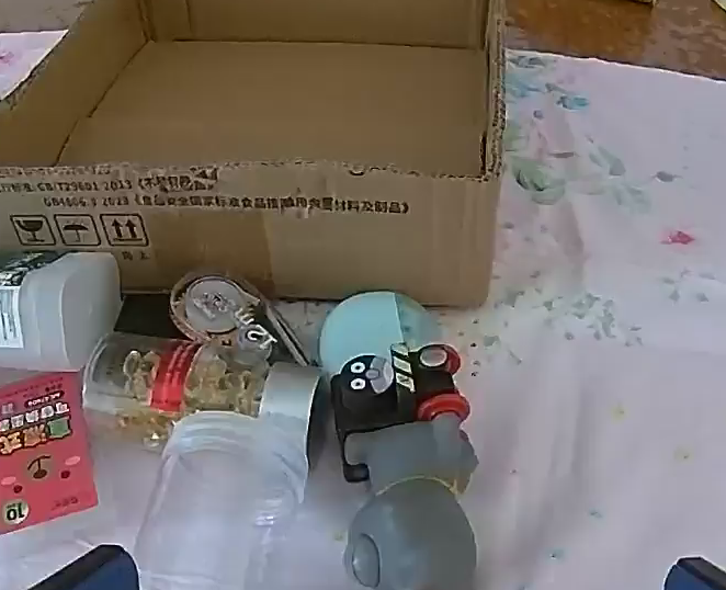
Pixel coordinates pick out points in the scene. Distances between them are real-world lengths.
| pixel (285, 454) ↔ pixel (474, 140) distance | 9 inches |
| farther object (pixel (474, 140) | pixel (285, 454)) | pixel (474, 140) |
| pixel (668, 14) depth from viewpoint | 24 inches |
| farther target (pixel (556, 69), pixel (68, 310)) | pixel (556, 69) |
